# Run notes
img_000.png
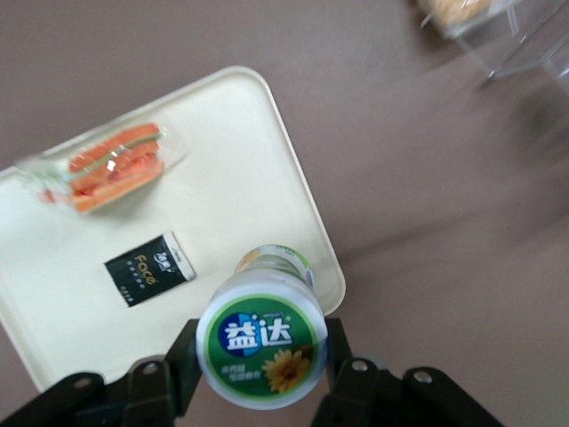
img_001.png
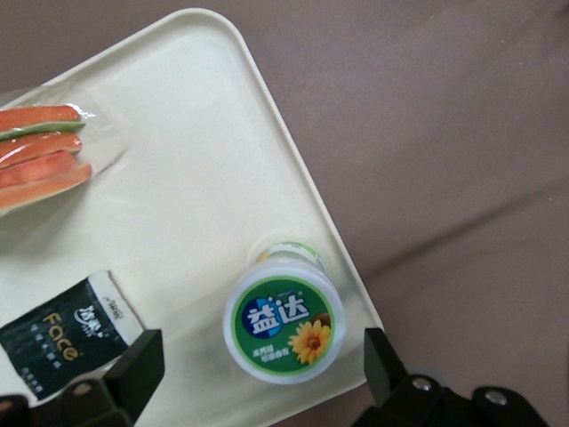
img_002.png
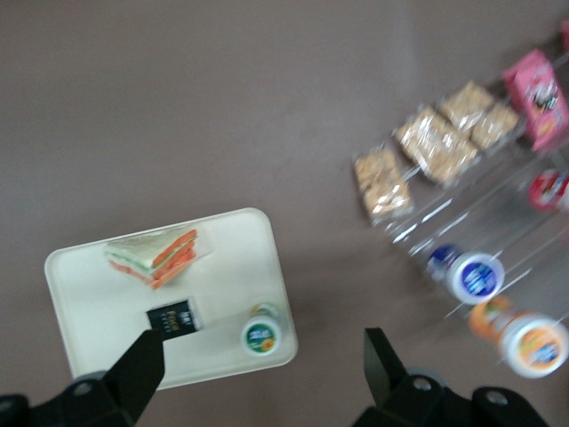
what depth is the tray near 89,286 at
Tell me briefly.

Its depth is about 56.9 centimetres.

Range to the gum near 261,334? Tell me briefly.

It's 48.5 centimetres away.

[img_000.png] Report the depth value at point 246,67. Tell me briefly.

About 33.6 centimetres from the camera.

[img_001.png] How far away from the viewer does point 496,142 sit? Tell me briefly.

I'd estimate 22.0 centimetres.

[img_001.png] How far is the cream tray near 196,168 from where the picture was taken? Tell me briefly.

The camera is 22.9 centimetres from the cream tray near 196,168.

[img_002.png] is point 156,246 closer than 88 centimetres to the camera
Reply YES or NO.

YES

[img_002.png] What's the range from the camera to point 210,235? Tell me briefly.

Roughly 55.9 centimetres.

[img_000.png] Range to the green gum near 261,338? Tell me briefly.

13.6 centimetres or so.

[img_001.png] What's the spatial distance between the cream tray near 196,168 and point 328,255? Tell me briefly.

It's about 10.6 centimetres.

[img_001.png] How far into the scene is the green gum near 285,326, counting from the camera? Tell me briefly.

About 15.0 centimetres from the camera.

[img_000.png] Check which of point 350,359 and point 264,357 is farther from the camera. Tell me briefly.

Point 264,357 is the farther one.

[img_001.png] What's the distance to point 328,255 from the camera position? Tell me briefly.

I'd estimate 22.8 centimetres.

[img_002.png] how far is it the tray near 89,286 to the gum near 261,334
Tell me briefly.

Around 31.1 centimetres.

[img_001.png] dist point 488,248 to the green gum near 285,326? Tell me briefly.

15.6 centimetres or so.

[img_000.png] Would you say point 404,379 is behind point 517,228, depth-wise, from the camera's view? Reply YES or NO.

NO

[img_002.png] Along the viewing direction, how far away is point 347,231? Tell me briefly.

55.6 centimetres.

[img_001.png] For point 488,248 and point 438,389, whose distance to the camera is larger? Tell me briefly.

Point 488,248 is further away.

